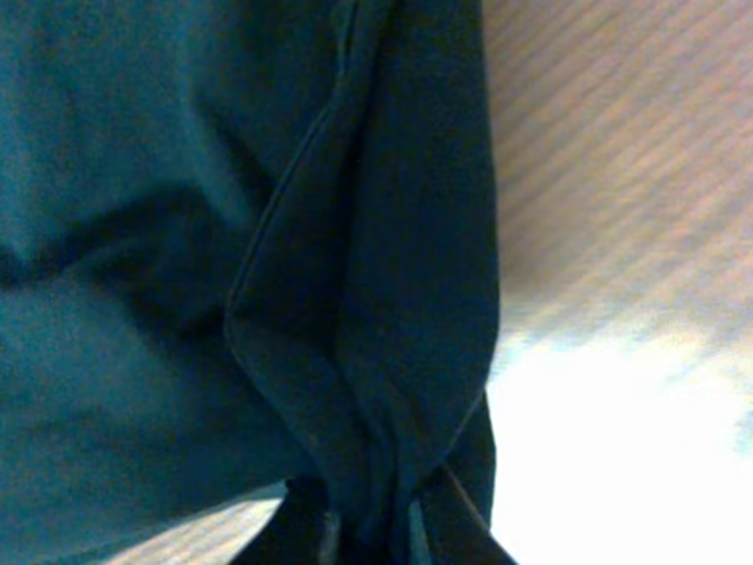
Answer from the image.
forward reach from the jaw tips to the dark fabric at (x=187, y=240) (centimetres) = 7.1
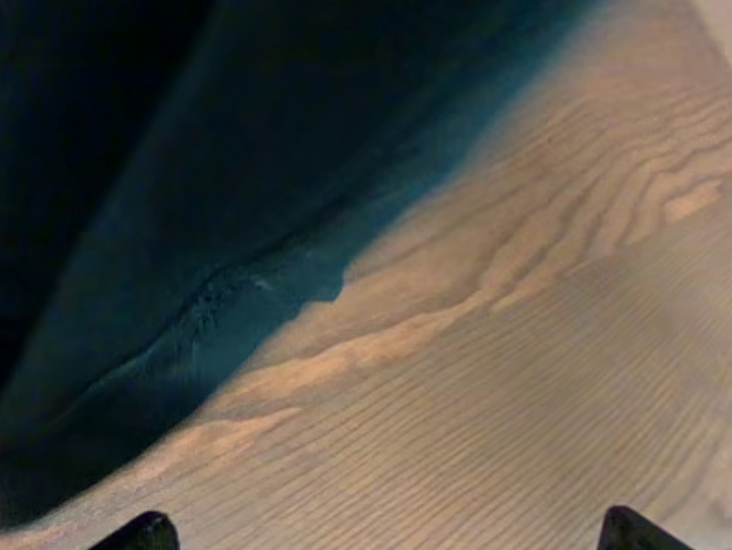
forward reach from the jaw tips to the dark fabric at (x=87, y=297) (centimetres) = 15.1
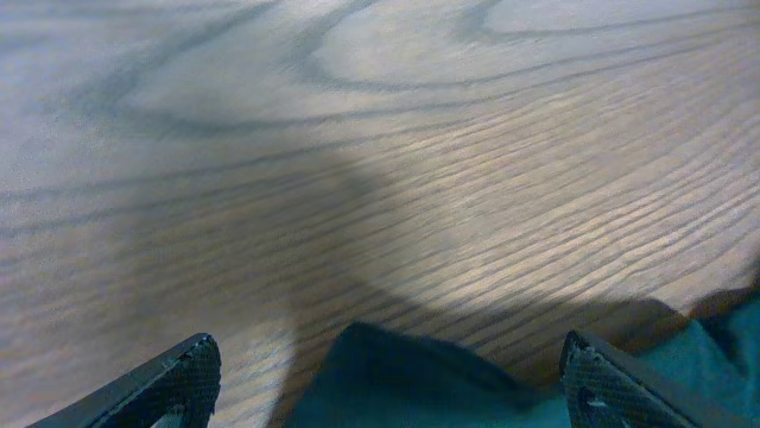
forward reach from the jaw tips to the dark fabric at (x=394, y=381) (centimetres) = 4.2
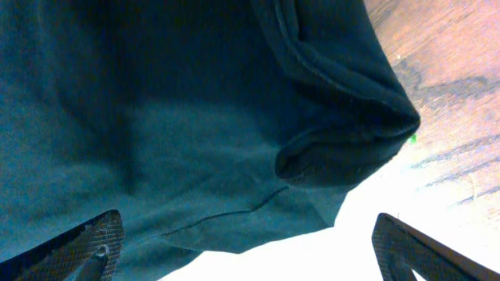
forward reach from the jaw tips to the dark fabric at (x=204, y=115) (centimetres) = 3.2
